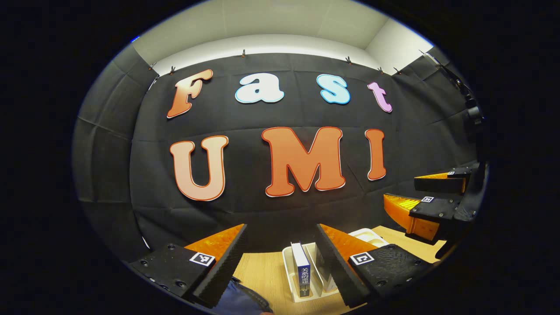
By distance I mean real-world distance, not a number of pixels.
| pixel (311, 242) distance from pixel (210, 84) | 1.085 m |
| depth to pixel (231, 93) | 0.590 m |
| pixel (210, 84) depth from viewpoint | 0.587 m |
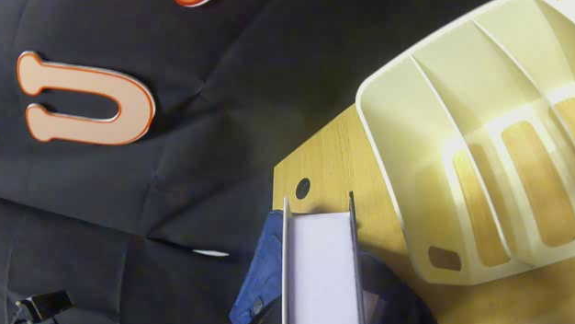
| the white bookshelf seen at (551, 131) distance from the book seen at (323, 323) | 0.374 m |
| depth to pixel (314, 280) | 0.121 m |
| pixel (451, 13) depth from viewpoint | 0.368 m |
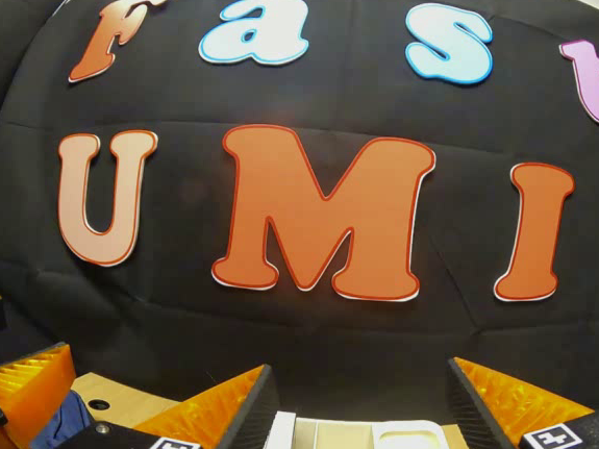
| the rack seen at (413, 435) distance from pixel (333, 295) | 0.289 m |
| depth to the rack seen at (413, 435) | 0.364 m |
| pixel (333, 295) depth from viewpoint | 0.540 m |
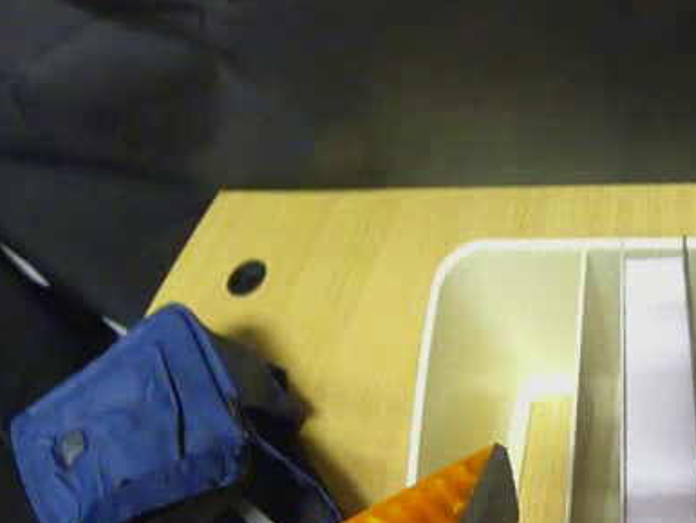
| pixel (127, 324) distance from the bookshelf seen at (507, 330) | 0.635 m |
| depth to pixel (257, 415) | 0.453 m |
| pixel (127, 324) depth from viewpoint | 0.823 m |
